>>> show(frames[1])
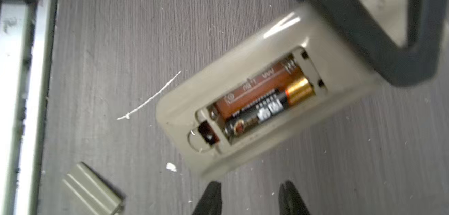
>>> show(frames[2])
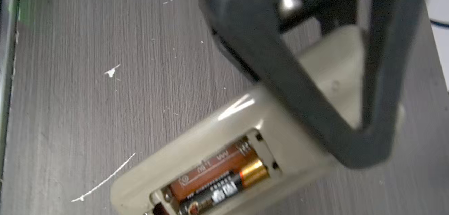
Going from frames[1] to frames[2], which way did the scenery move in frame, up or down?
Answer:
down
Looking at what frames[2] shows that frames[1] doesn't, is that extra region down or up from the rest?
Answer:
up
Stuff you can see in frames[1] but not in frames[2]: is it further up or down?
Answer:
down
